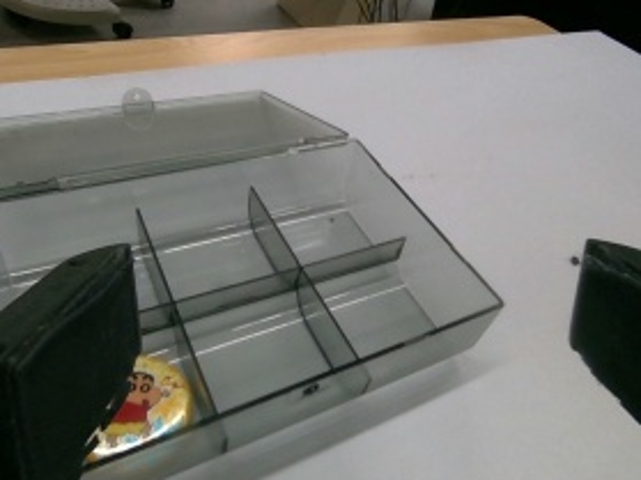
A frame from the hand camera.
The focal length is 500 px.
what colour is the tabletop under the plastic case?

the tabletop is white.

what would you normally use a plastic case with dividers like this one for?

sorting and storing small items

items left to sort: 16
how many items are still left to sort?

there are 16 items left to sort.

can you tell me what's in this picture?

an open see-through plastic case with compartments sits on a table, with a round cartoon badge at its lower left and dark gripper fingers at either side.

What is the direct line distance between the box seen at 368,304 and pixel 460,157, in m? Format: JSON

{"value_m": 0.166}

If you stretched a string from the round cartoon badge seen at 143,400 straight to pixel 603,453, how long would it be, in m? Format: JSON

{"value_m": 0.193}

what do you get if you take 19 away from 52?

52 minus 19 is 33.

